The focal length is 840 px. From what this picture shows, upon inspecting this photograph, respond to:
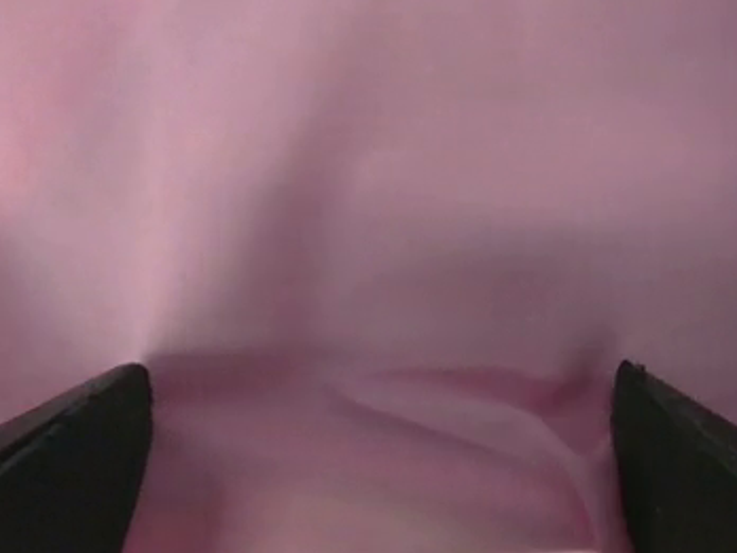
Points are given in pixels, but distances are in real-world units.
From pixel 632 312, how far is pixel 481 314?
2.5 centimetres

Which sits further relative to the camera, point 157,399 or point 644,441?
point 157,399

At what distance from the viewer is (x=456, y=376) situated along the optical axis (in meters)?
0.142

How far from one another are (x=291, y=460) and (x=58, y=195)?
6.1cm

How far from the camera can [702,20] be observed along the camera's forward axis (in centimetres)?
12.6

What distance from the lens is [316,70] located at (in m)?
0.132

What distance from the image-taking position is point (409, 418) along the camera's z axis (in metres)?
0.144

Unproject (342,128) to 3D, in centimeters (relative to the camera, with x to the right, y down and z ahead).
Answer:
(-0.4, -2.4, 13.4)

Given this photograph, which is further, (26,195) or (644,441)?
(26,195)

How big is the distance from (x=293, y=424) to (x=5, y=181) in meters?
0.066

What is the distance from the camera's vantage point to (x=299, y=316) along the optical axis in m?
0.142

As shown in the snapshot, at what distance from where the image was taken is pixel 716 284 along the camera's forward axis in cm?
13.3

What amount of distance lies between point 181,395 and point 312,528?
0.033 m

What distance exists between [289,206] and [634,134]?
5.7 cm

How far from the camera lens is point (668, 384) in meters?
0.127

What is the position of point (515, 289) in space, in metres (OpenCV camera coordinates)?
(0.024, 0.002, 0.137)

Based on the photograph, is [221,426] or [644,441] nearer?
[644,441]

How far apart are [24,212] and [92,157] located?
0.016 m

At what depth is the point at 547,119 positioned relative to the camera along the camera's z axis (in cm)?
13.2

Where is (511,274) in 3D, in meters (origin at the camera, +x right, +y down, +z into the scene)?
(0.024, 0.000, 0.136)

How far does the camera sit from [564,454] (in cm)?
14.0
